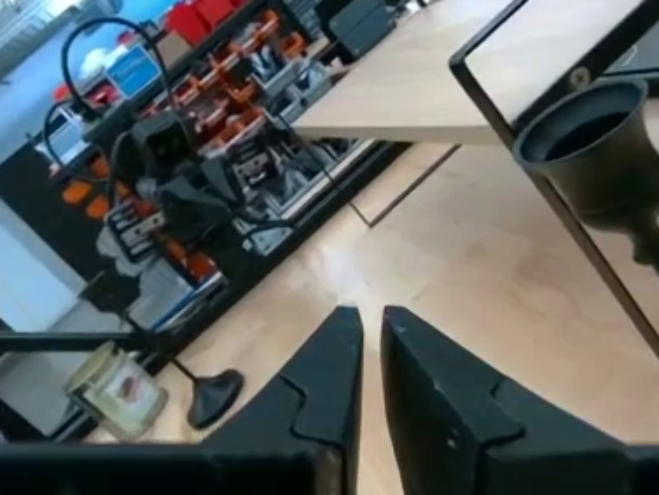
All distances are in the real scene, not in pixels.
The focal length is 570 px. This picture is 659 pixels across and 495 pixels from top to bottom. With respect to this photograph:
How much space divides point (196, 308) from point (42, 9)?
3.949m

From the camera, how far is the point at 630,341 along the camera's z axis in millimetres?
299

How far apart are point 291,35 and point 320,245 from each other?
1818mm

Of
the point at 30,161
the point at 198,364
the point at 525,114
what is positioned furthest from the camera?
the point at 30,161

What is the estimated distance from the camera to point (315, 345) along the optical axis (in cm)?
8.6

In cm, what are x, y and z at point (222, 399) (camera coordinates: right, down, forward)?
(-10.2, 14.4, 53.8)

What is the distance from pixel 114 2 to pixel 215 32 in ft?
7.712

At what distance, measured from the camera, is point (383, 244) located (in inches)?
23.17

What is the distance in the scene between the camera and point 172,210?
1.761 ft

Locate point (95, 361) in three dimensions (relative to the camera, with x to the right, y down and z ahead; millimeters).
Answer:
(-264, 128, 631)

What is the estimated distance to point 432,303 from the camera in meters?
0.446

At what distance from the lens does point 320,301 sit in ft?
1.909

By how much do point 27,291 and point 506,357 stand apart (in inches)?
173.81

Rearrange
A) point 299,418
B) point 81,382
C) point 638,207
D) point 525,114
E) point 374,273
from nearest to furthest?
point 299,418
point 638,207
point 525,114
point 374,273
point 81,382

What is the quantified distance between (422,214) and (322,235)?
18.4 centimetres

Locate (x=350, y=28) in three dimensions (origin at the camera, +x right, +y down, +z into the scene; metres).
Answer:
(0.083, -0.882, 2.261)

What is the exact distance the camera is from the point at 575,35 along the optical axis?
0.247 meters

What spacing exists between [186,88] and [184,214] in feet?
6.139

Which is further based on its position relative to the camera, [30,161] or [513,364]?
[30,161]

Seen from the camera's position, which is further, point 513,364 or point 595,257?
point 513,364

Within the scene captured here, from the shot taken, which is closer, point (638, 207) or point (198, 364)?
point (638, 207)

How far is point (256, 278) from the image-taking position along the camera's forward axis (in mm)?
759

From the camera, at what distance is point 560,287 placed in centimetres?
36.4
